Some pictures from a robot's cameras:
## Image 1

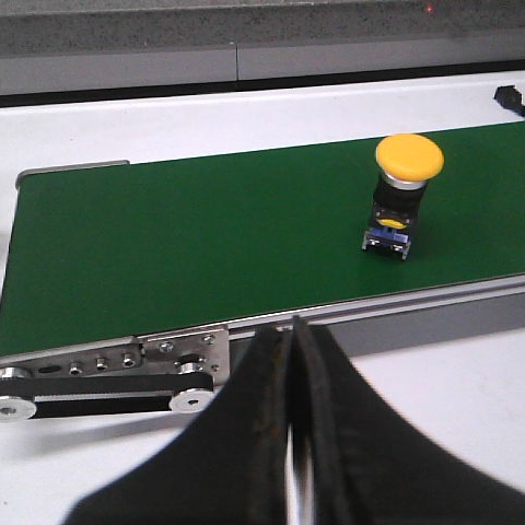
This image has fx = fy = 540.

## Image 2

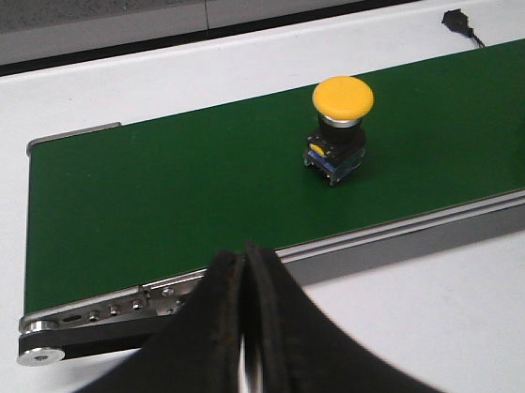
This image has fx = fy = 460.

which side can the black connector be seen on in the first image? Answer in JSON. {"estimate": "right"}
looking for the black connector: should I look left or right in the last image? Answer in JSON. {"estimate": "right"}
